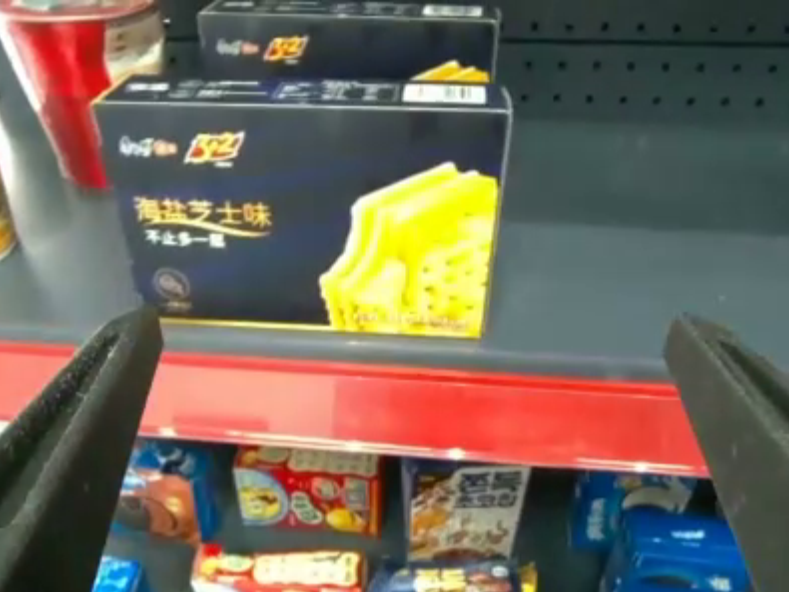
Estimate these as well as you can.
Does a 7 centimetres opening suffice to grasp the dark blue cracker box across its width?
no
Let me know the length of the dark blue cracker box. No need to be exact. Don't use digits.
seventeen centimetres
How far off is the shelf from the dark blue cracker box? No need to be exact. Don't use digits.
twenty-nine centimetres
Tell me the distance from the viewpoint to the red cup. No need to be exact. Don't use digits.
thirty-nine centimetres
